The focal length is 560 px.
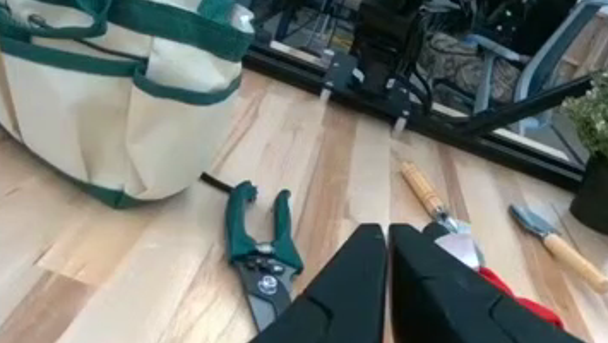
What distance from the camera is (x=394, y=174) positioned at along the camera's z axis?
61.9 centimetres

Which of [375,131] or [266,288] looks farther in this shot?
[375,131]

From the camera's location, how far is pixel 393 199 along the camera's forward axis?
566mm

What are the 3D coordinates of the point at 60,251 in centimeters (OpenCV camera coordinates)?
(-15.0, 4.9, 35.3)

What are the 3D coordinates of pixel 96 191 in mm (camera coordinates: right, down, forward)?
(-146, 14, 402)

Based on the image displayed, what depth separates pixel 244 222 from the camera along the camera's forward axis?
1.407ft

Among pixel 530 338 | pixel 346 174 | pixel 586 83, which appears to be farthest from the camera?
pixel 586 83

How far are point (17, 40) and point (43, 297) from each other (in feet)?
0.526

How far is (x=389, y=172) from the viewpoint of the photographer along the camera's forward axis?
2.037 feet

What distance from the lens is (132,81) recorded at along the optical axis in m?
0.355

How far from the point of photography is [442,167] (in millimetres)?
686

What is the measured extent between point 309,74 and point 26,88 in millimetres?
460

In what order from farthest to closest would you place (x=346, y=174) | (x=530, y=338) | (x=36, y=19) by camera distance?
(x=346, y=174) > (x=36, y=19) > (x=530, y=338)

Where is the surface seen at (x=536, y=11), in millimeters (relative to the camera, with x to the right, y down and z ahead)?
(857, -589, 1969)

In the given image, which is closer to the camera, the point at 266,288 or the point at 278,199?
the point at 266,288

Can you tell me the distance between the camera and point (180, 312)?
34.3 centimetres

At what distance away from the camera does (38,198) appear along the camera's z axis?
389mm

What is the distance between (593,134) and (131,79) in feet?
1.733

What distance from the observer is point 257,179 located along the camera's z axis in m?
0.513

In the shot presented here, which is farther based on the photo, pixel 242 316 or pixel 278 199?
pixel 278 199

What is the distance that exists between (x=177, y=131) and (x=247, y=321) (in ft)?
0.435

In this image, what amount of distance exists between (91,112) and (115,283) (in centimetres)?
11.1

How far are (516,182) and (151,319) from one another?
21.56 inches
